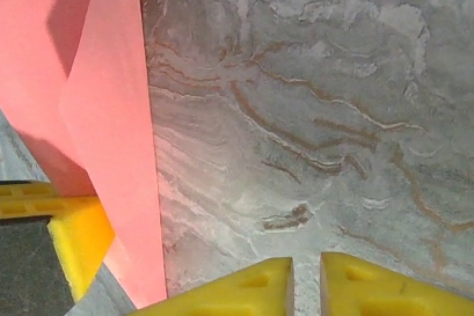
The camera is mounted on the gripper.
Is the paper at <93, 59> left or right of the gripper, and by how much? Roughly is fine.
left by 9 cm
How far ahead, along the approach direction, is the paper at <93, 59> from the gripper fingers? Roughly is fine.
about 11 cm
